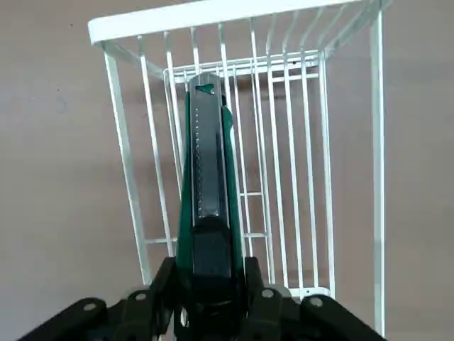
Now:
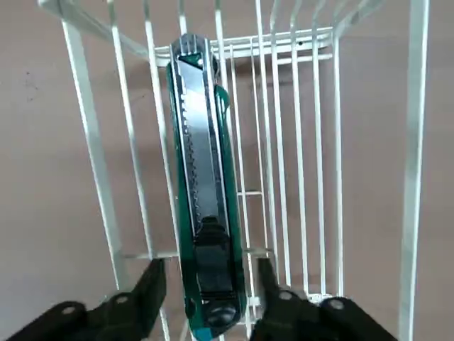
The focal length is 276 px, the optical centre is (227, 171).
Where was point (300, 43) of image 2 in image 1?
[292, 62]
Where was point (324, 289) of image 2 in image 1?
[317, 283]
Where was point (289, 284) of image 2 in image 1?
[285, 278]
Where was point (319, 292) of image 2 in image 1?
[312, 286]
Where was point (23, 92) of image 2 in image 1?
[54, 106]
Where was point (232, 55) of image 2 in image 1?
[234, 73]
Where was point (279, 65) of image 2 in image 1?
[274, 83]
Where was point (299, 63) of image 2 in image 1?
[290, 81]
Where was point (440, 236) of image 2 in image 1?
[420, 235]
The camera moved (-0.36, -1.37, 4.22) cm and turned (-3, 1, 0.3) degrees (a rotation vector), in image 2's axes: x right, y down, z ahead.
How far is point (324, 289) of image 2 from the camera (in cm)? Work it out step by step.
In image 1: (317, 283)
Lens distortion: small
Corrected for the turn = (317, 283) rotated by (3, -1, -0.3) degrees = (311, 266)
Parallax in y = 266 - 289 = -23 px
Pixels from centre = 266 - 171 = 95 px
Depth = (focal length · move down - pixels from centre · move ahead) / parallax = (276 · (-1.37) - 95 · 4.22) / (-23) = (-378.12 - 400.9) / (-23) = -779.02 / (-23) = 33.9 cm
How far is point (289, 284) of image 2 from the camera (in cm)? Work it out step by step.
In image 1: (285, 278)
Lens distortion: small
Corrected for the turn = (285, 278) rotated by (3, -1, -0.3) degrees = (279, 261)
Parallax in y = 261 - 284 = -23 px
Pixels from centre = 261 - 171 = 90 px
Depth = (focal length · move down - pixels from centre · move ahead) / parallax = (276 · (-1.37) - 90 · 4.22) / (-23) = (-378.12 - 379.8) / (-23) = -757.92 / (-23) = 33.0 cm
